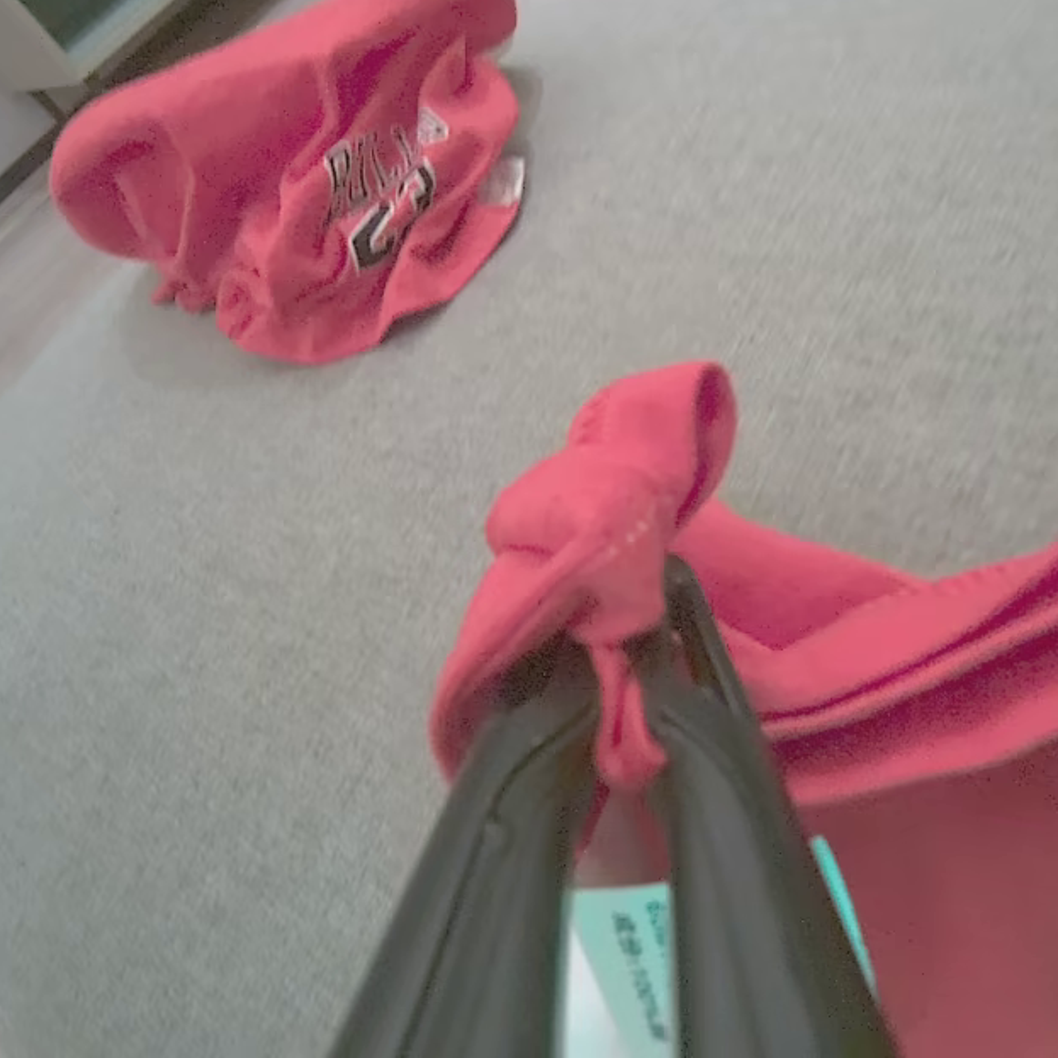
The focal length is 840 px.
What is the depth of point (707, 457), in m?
0.108
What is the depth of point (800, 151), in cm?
25.1
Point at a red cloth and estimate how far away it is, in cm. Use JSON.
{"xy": [274, 168], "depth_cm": 27.6}
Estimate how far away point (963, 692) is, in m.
0.113
